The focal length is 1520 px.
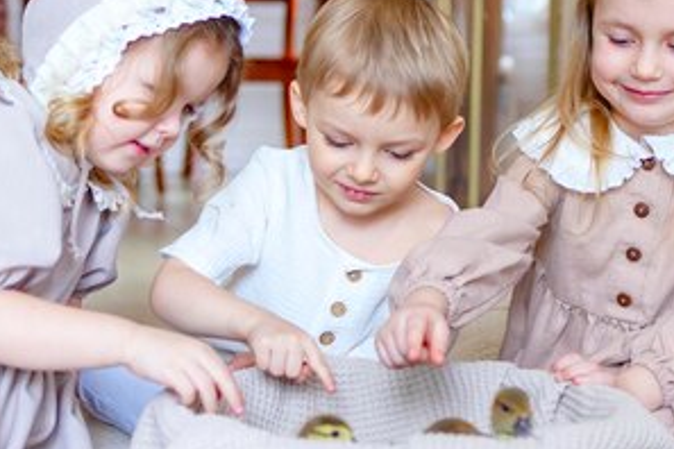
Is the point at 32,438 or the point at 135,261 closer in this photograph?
the point at 32,438

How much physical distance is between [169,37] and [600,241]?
2.15 feet

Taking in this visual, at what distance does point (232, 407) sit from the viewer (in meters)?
1.35

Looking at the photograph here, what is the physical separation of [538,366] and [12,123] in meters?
0.80

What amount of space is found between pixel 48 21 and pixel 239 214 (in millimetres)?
444

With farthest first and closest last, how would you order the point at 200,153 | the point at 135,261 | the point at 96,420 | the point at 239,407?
the point at 135,261 → the point at 96,420 → the point at 200,153 → the point at 239,407

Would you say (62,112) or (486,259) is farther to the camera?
(486,259)

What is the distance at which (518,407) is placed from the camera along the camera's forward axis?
61.2 inches

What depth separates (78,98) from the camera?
4.79 feet

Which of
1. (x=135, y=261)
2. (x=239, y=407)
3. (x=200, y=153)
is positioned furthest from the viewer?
(x=135, y=261)

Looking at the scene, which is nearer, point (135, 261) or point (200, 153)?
point (200, 153)

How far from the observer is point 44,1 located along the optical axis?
151cm

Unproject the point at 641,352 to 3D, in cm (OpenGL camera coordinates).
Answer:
(36, -15, -182)

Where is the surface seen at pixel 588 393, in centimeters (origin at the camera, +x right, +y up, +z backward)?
(25, -16, -150)

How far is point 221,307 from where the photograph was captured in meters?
1.70

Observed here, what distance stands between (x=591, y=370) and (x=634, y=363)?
7 cm

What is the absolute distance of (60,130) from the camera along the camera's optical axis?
4.78 feet

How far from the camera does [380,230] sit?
186 cm

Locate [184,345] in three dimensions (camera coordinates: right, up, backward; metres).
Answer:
(-0.13, -0.11, -1.34)

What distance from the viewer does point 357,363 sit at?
1.60 metres

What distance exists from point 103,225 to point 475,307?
425 mm

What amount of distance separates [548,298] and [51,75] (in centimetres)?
75

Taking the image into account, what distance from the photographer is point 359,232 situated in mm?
1861
